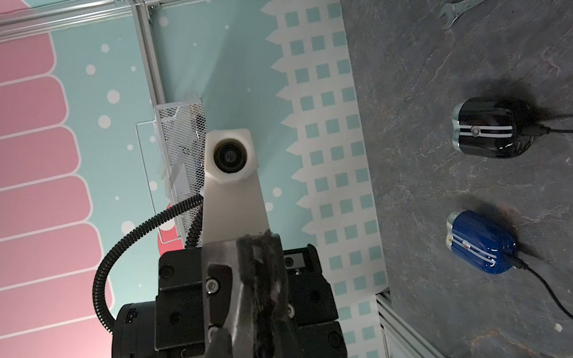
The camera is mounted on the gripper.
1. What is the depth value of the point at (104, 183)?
61.9 centimetres
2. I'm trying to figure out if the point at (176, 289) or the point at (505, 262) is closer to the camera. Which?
the point at (176, 289)
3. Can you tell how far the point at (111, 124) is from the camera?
61.6 centimetres
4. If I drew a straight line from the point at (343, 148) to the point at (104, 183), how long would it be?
57.0 centimetres
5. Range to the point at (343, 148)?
71.5 centimetres
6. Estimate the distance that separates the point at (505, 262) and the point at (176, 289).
34.7 centimetres
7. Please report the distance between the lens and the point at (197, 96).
64.9 centimetres
